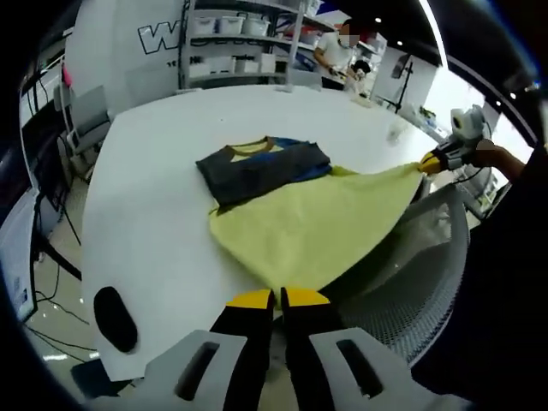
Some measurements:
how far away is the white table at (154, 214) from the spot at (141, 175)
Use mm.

143 mm

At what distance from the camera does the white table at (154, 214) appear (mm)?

282 mm

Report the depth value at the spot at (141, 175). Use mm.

342 mm

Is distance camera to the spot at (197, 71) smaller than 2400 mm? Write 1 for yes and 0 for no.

1

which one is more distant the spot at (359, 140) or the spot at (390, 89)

the spot at (390, 89)

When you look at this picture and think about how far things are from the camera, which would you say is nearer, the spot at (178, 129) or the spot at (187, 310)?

the spot at (187, 310)

